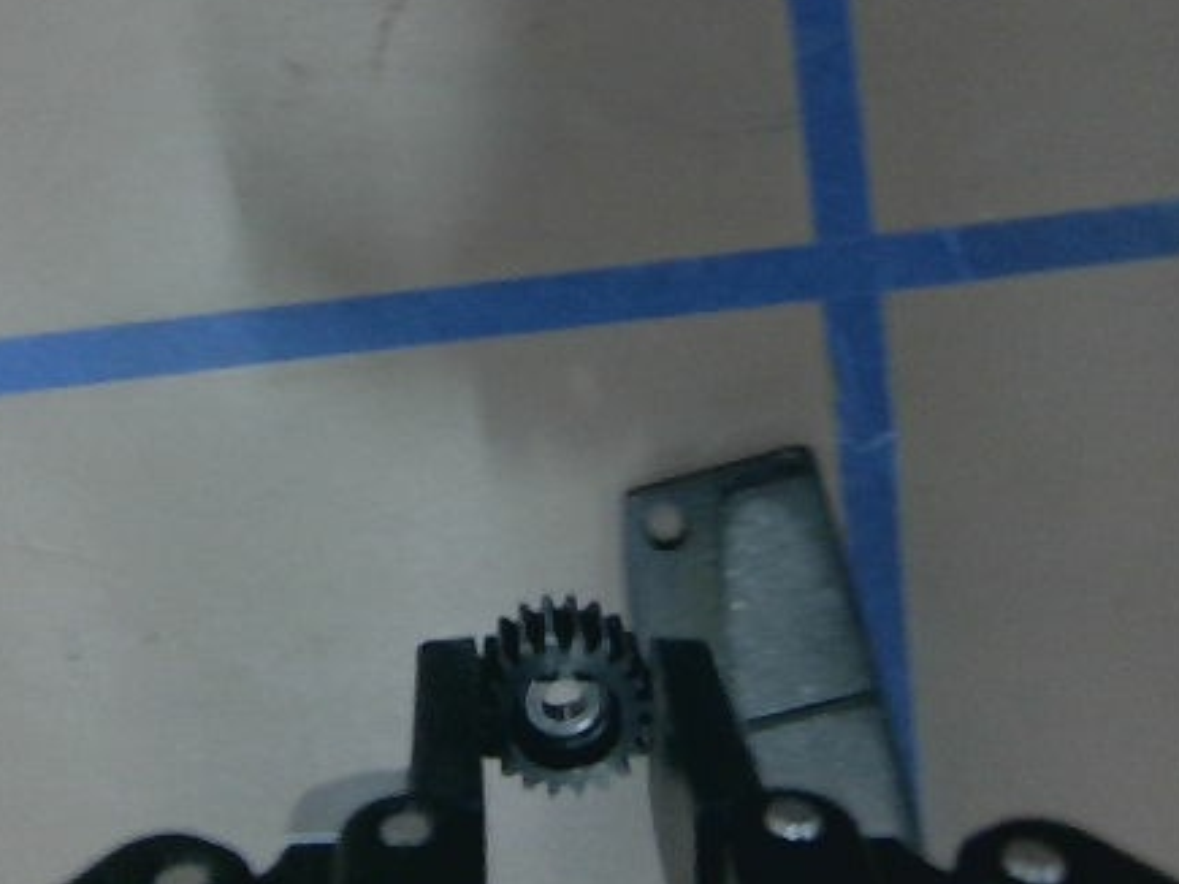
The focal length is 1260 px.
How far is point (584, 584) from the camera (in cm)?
22.8
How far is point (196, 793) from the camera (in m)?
0.238
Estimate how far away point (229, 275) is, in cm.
21.6
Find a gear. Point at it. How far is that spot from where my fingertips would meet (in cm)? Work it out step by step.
Where the fingertips would meet: pixel (562, 719), depth ≈ 16.0 cm
Gear: pixel (570, 681), depth ≈ 14.7 cm
Forward = object depth - fingertip depth = 14.7 - 16.0 = -1.3 cm
Right of the fingertips ≈ 0.0 cm
Down from the fingertips ≈ -0.9 cm
Distance = √(forward² + right² + down²) = √((-1.3)² + 0.0² + (-0.9)²) = 1.6 cm
